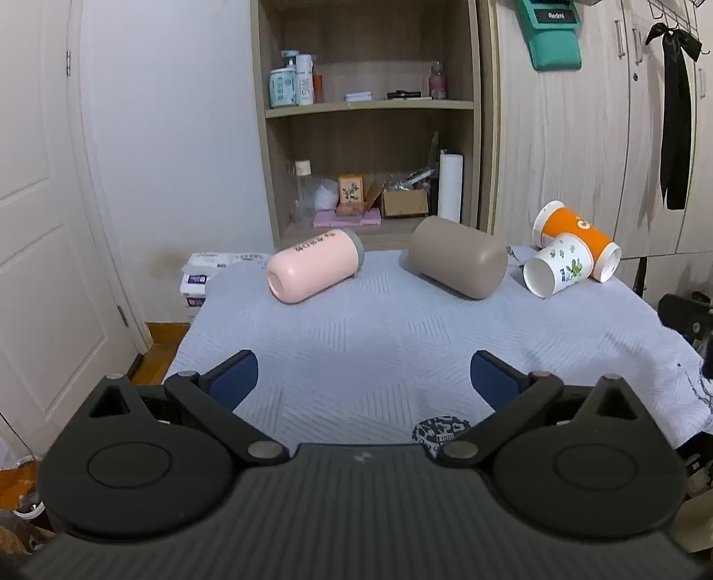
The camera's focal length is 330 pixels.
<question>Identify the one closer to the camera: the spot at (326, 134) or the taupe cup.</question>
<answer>taupe cup</answer>
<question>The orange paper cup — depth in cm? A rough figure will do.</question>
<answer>39</answer>
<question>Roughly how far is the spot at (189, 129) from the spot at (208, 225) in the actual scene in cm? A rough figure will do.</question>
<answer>36</answer>
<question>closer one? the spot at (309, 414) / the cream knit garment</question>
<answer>no cream knit garment visible</answer>
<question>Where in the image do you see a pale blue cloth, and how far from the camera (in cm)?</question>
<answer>(379, 348), 30cm</answer>
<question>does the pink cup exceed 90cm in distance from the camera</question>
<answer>no</answer>
